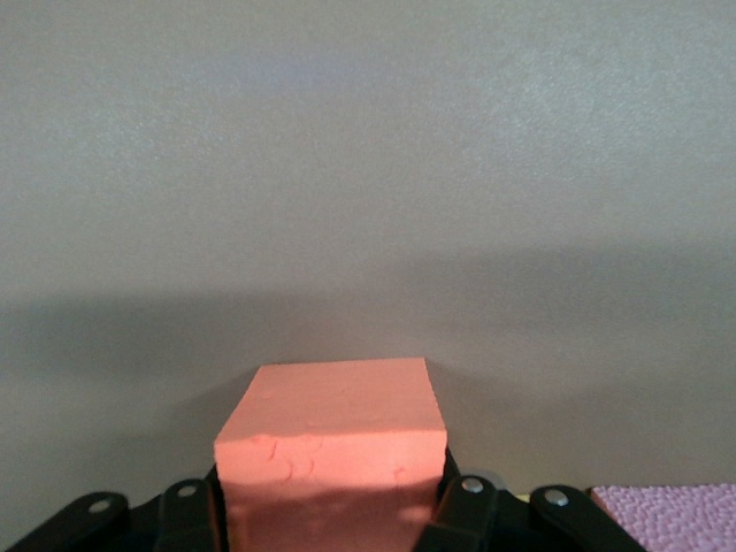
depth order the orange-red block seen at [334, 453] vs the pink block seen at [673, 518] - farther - The pink block
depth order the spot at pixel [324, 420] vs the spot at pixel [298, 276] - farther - The spot at pixel [298, 276]
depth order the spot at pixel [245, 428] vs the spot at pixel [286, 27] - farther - The spot at pixel [286, 27]
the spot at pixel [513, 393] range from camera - 6.8 in
